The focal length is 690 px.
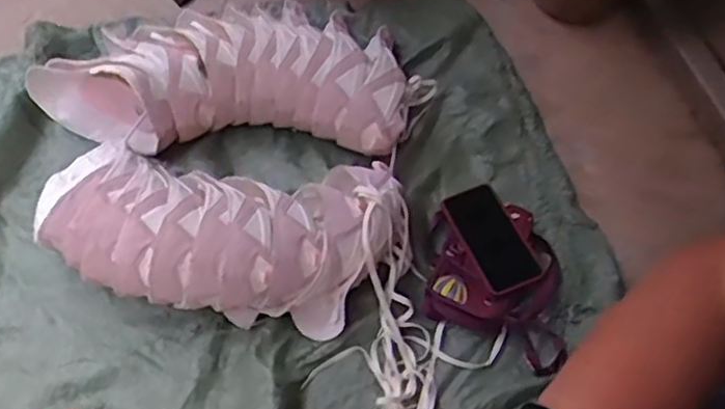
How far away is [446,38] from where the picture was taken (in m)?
1.154

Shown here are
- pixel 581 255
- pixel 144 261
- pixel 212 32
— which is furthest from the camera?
pixel 212 32

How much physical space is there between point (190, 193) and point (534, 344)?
0.486 meters

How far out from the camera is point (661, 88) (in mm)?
1117

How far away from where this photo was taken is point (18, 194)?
1.054 metres

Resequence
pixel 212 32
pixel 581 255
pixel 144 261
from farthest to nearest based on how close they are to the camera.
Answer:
pixel 212 32
pixel 581 255
pixel 144 261

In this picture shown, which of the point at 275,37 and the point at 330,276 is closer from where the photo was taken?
the point at 330,276

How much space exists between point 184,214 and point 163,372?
21.7 cm

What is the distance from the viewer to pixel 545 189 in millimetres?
1019

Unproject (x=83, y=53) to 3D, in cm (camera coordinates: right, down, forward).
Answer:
(-46.9, -25.4, 116.6)

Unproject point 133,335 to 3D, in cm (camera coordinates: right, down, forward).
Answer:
(-30.7, 17.6, 93.7)

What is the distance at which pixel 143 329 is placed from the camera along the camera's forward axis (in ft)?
3.084

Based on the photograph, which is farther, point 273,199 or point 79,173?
point 79,173

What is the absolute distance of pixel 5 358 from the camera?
3.033 feet

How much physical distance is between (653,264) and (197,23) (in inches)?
30.33

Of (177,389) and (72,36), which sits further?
(72,36)

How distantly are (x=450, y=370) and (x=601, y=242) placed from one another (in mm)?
280

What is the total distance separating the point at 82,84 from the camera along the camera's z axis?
104.0cm

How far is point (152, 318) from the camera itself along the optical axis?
3.108ft

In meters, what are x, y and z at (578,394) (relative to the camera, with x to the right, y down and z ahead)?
(0.121, 0.107, 0.389)

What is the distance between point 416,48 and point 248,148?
338 millimetres

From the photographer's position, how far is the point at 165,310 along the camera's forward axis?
37.29 inches

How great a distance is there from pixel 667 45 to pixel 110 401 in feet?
3.543
